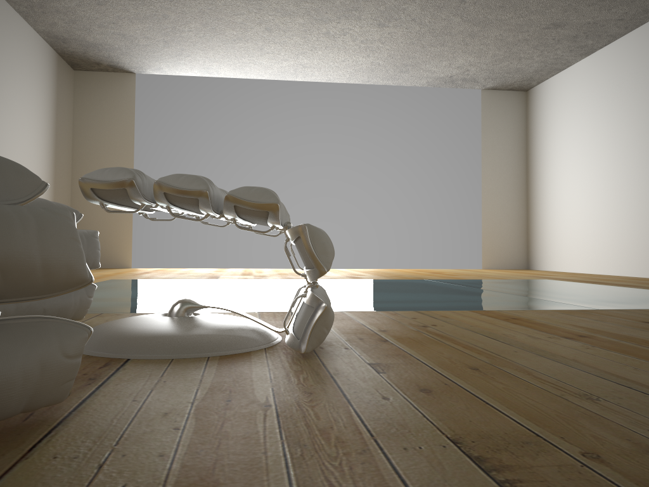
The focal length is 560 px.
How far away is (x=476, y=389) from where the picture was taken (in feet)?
3.22

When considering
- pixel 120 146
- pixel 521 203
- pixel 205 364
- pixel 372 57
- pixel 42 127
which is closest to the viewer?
pixel 205 364

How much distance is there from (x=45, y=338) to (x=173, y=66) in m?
6.56

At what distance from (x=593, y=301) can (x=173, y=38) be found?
4.88 meters

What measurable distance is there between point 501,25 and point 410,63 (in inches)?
53.4

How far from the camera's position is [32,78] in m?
5.66

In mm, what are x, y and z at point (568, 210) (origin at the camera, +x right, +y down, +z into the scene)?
(2908, -188, 6703)

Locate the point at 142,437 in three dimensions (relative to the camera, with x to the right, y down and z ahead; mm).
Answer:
(-233, 270, 722)

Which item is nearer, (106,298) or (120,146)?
(106,298)

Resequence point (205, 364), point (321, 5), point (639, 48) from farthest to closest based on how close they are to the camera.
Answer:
1. point (639, 48)
2. point (321, 5)
3. point (205, 364)

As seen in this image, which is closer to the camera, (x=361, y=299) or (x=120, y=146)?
(x=361, y=299)

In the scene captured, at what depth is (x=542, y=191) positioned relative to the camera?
24.0 feet

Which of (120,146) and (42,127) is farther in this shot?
(120,146)

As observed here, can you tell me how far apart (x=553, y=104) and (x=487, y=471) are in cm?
721

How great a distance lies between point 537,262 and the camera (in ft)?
24.3

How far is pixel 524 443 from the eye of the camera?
0.71 meters

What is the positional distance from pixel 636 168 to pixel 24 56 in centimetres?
608

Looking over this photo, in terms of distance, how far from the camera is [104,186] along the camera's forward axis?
1.24 m

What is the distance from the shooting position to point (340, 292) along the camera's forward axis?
3254 millimetres

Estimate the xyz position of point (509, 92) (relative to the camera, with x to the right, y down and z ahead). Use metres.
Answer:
(2.55, -1.85, 7.72)

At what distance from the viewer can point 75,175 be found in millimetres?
6927

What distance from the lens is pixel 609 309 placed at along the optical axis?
2380 mm

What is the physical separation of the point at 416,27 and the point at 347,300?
3.76m
